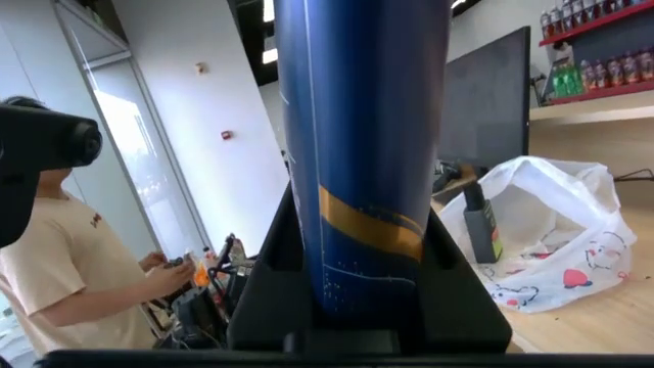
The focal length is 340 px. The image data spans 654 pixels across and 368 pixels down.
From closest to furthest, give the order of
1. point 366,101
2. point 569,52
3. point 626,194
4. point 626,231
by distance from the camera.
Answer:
point 366,101
point 626,231
point 626,194
point 569,52

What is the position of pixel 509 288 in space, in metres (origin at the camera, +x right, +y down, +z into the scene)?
(0.261, 0.145, 0.464)

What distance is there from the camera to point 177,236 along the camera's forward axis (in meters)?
2.770

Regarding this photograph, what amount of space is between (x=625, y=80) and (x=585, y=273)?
204.3 cm

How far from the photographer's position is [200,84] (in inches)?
118.51

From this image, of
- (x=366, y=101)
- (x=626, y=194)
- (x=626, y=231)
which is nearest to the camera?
(x=366, y=101)

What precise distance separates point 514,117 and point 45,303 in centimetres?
113.4

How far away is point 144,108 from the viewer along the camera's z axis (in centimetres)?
296.2

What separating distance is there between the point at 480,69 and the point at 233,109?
8.576 feet

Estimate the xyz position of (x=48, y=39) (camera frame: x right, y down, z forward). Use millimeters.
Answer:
(-1476, -786, 1784)

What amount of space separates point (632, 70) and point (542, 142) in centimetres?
144.8

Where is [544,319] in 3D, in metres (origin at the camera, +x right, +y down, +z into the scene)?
(0.281, 0.171, 0.420)

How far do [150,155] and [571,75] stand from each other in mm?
3176

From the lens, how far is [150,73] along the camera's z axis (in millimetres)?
2939

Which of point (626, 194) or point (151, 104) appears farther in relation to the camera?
point (151, 104)

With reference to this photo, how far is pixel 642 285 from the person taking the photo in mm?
413

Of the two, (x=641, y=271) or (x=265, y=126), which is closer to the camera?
(x=641, y=271)

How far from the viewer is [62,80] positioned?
1802mm

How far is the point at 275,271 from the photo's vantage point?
3.12 inches

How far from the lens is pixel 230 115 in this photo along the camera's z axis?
10.108 feet

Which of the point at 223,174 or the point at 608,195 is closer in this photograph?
the point at 608,195

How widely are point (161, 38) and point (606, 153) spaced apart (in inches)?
127.29

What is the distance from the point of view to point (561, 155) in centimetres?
85.4
